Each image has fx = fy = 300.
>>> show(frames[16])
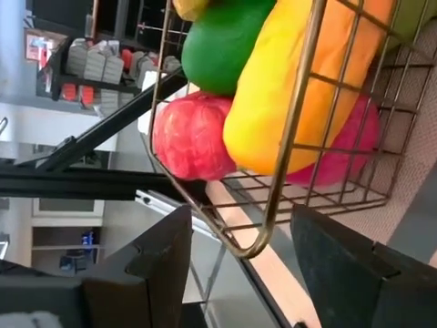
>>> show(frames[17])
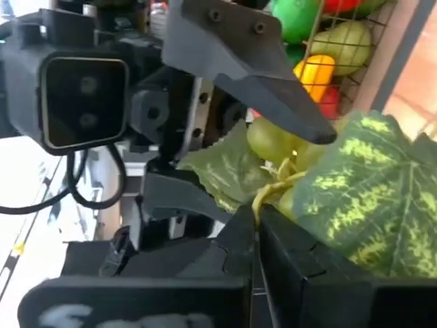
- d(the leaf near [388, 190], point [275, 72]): 3 inches.
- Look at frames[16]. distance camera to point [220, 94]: 8 inches.
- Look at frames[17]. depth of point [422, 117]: 13 inches.
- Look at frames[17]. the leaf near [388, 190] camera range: 3 inches.
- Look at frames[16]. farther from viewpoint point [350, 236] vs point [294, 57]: Point [294, 57].
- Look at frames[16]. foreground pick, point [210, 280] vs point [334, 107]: Point [334, 107].
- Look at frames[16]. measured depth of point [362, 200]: 8 inches.
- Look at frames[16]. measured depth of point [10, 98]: 170 inches.
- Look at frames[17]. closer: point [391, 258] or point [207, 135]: Point [391, 258].
